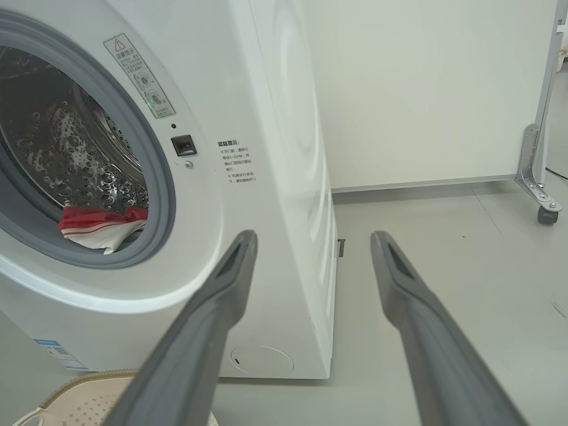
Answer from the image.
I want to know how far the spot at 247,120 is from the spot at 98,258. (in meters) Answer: 0.313 meters
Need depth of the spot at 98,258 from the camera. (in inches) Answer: 16.4 inches
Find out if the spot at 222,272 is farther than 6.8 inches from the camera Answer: no
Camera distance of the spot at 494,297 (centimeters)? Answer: 57.1 centimeters
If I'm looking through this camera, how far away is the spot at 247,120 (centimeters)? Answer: 25.6 centimeters
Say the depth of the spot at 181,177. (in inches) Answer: 12.6 inches
